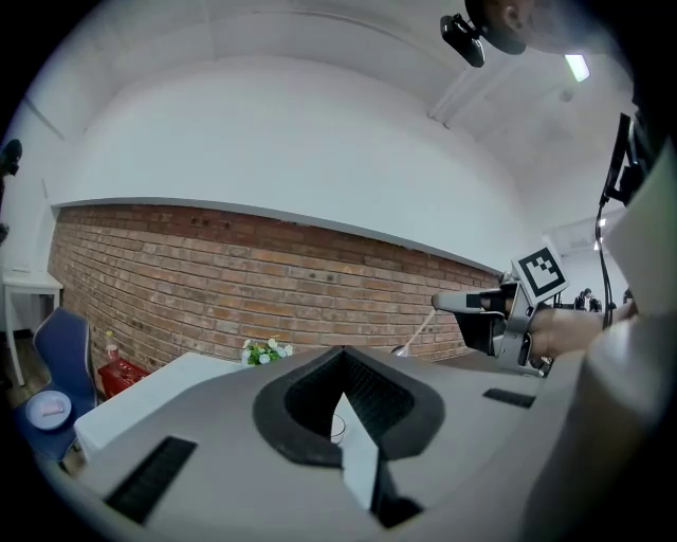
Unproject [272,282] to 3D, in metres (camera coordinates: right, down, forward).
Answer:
(-0.295, 0.058, 0.680)

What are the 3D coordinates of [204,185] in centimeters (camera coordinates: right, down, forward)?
(-56.6, -35.4, 51.1)

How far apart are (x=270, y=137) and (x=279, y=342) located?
0.97 metres

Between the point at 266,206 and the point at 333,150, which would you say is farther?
the point at 333,150

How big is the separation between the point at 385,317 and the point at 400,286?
18.7cm

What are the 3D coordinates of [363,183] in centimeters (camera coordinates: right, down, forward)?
(11.7, -40.4, 69.5)

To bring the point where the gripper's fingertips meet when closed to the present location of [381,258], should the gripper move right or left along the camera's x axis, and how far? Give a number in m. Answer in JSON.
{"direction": "right", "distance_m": 0.219}

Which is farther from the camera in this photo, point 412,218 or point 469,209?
point 469,209

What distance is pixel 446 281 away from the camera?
0.94 meters

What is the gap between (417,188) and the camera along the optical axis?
78.5 centimetres

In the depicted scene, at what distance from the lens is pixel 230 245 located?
648mm

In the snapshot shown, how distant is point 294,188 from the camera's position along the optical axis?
0.61m

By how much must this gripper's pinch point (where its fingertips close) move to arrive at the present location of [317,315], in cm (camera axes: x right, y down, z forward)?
(-10.3, 16.2, 60.2)

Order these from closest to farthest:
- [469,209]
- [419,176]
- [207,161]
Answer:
[207,161]
[419,176]
[469,209]

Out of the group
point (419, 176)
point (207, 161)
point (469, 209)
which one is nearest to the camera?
point (207, 161)

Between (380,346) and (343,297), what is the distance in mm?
332

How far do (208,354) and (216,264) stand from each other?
420 millimetres

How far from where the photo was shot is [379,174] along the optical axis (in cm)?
72.7

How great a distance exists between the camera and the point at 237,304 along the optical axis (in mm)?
629

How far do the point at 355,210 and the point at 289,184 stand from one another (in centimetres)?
30.4

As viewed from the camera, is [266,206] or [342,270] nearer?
[266,206]

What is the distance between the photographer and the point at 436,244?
2.542 feet

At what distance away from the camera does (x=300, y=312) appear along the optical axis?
2.281 feet

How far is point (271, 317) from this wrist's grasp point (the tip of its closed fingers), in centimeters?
65.0

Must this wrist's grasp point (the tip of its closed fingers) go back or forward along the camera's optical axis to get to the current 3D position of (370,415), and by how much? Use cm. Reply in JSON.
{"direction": "back", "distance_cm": 3.7}

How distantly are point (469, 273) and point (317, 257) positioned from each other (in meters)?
1.13

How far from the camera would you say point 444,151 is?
93.7cm
